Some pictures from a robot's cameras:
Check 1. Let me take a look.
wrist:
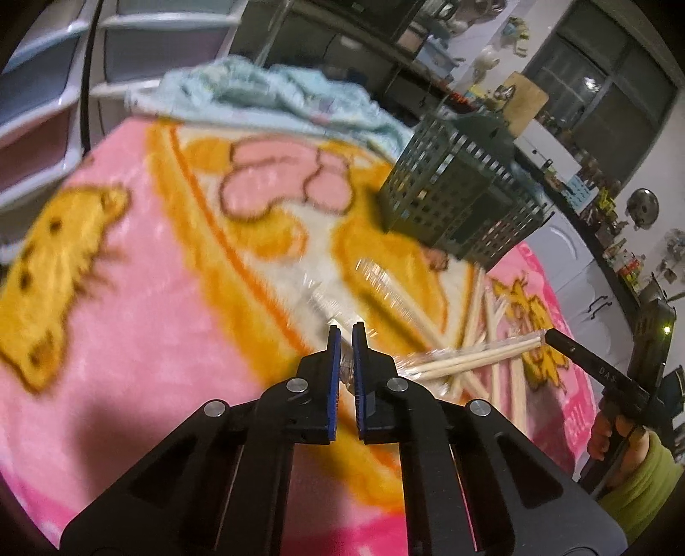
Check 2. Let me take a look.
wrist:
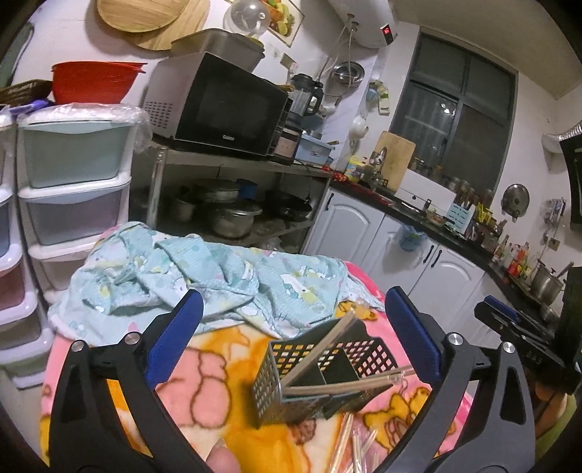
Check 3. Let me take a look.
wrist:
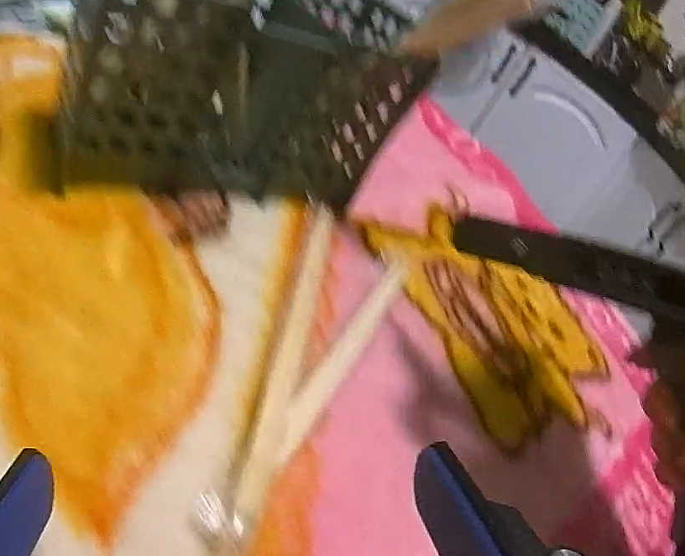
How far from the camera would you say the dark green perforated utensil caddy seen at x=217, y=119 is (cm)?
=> 22.7 cm.
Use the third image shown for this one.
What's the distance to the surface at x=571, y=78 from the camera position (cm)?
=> 127.4 cm.
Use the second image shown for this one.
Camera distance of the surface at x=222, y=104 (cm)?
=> 54.6 cm.
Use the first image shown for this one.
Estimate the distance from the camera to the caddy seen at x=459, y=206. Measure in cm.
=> 23.6 cm.
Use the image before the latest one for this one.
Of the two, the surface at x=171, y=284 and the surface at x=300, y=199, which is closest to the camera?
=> The surface at x=171, y=284.
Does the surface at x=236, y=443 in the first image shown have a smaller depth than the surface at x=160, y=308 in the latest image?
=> Yes.
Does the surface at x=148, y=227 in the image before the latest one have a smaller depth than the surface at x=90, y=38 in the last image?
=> No.
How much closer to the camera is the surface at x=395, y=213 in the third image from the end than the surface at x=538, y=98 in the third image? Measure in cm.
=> 108.1 cm.
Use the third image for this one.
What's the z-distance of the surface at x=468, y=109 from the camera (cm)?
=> 140.5 cm.
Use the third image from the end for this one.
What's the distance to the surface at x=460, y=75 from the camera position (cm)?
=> 123.6 cm.
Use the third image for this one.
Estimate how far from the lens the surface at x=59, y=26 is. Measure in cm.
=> 31.2 cm.
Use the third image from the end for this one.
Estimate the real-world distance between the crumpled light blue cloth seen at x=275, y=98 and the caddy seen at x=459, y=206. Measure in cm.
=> 28.4 cm.
